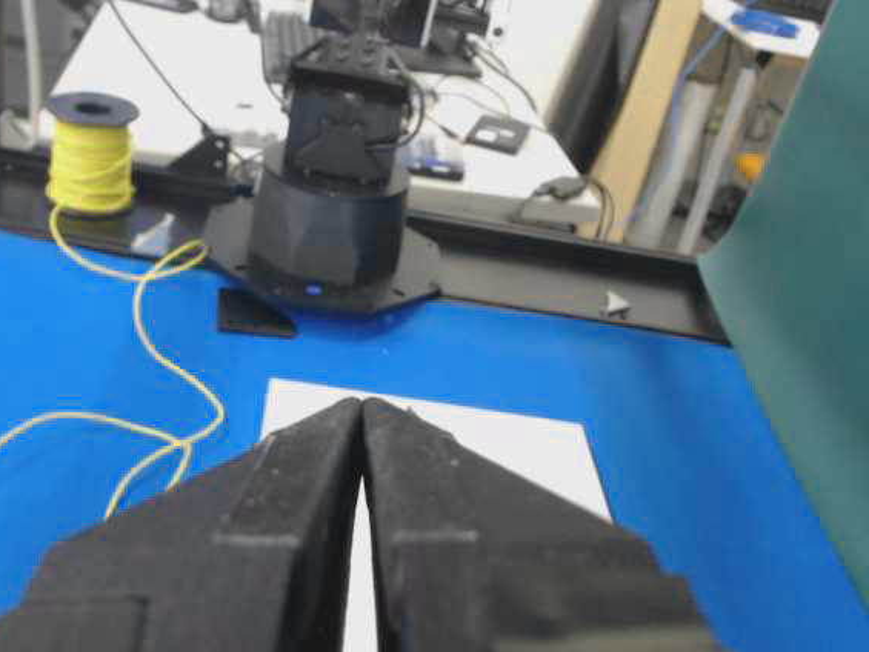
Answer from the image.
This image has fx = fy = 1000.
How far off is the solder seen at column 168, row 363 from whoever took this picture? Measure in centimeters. 67.0cm
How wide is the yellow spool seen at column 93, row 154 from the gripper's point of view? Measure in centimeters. 6.5cm
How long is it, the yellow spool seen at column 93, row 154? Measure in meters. 0.103m
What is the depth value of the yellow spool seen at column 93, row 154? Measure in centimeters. 82.6cm
